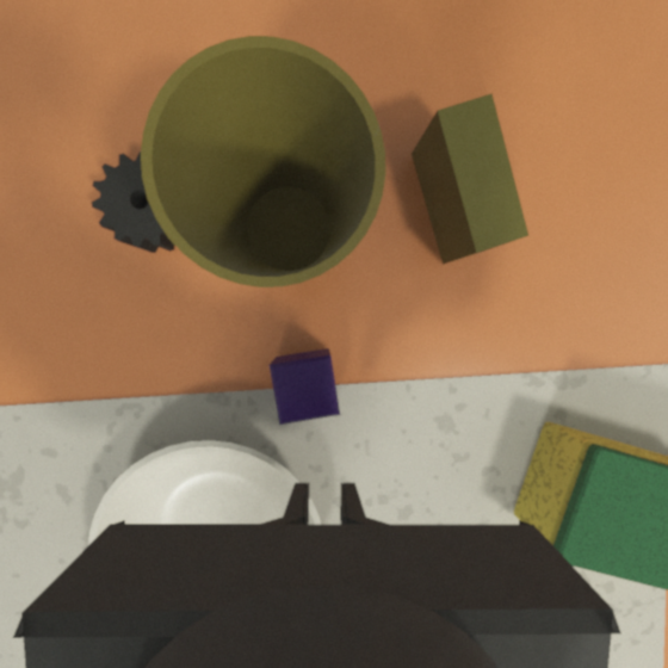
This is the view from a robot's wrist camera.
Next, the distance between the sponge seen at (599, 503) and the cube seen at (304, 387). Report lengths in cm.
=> About 14.4 cm.
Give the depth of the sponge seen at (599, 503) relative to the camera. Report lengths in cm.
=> About 14.9 cm.
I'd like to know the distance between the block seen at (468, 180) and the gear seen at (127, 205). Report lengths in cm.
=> About 15.1 cm.
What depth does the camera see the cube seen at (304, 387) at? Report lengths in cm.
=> About 14.7 cm.
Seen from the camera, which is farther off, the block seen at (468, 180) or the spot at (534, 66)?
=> The spot at (534, 66).
